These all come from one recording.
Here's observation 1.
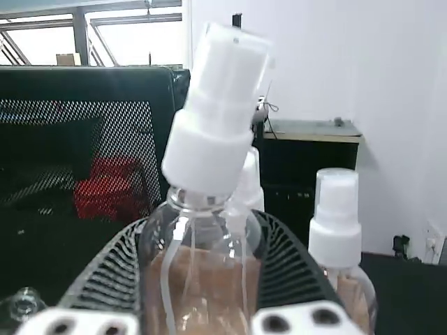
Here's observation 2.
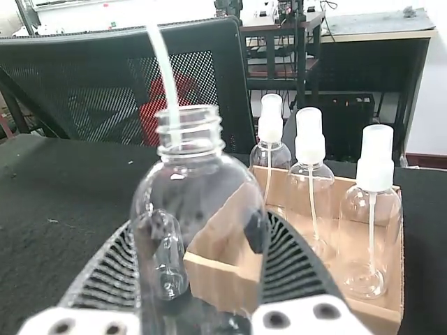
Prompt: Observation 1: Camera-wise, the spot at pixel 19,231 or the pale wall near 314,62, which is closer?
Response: The spot at pixel 19,231.

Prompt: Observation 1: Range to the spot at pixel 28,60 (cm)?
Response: Roughly 248 centimeters.

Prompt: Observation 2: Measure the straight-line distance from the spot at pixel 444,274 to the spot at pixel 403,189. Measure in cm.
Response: Roughly 11 centimeters.

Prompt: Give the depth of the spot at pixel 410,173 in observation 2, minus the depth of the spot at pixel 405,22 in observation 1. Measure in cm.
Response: -99 centimeters.

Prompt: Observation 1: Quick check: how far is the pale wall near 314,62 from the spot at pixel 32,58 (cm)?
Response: Roughly 212 centimeters.

